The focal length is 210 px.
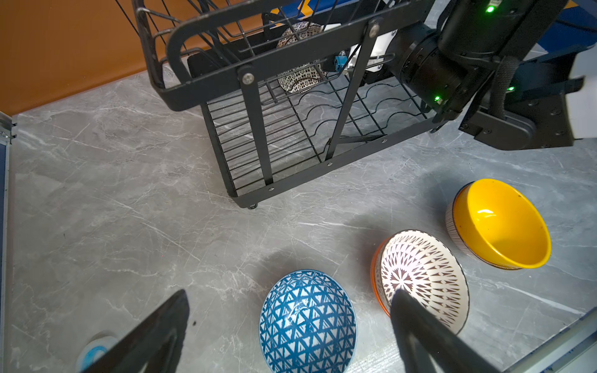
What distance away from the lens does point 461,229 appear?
27.7cm

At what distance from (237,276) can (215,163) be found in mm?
185

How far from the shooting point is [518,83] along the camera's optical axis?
0.659 ft

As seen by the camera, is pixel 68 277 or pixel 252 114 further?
pixel 68 277

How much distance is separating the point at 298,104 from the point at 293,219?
0.20 m

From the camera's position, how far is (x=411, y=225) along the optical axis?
1.121 feet

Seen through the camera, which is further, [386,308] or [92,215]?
[92,215]

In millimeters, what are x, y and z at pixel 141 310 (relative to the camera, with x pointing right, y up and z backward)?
(-218, -173, -302)

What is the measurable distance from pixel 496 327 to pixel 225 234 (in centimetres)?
41.0

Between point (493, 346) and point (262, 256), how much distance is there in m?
0.34

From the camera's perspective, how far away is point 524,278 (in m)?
0.31

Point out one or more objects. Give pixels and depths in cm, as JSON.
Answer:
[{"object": "dish rack", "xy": [291, 180], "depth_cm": 31.2}, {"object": "blue-white bowl", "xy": [307, 322], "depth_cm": 28.7}]

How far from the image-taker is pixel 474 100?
22.9 centimetres

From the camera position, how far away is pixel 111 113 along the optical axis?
420 millimetres

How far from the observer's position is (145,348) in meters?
0.06

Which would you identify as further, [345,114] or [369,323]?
[369,323]

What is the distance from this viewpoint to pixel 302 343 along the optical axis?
0.905 feet

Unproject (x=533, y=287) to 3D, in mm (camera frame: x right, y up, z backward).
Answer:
(355, -144, -307)
